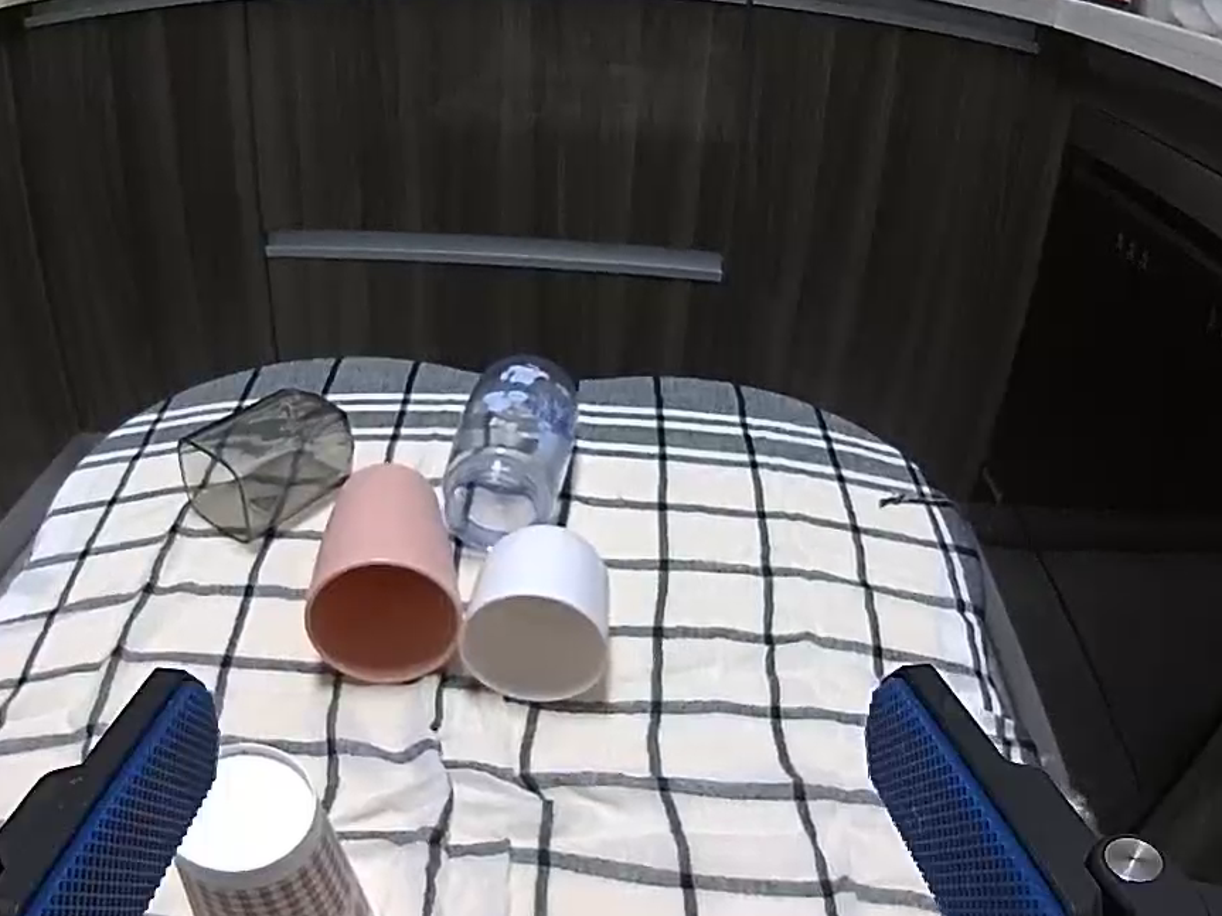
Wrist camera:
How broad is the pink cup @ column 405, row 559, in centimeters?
About 6.5 centimeters.
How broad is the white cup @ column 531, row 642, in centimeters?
About 6.3 centimeters.
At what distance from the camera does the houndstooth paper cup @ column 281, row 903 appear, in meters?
About 0.240 meters.
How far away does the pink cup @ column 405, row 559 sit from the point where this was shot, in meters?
About 0.390 meters.
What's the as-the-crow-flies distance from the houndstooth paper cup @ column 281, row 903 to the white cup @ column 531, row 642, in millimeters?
About 180 millimeters.
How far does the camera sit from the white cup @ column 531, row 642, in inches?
About 15.5 inches.
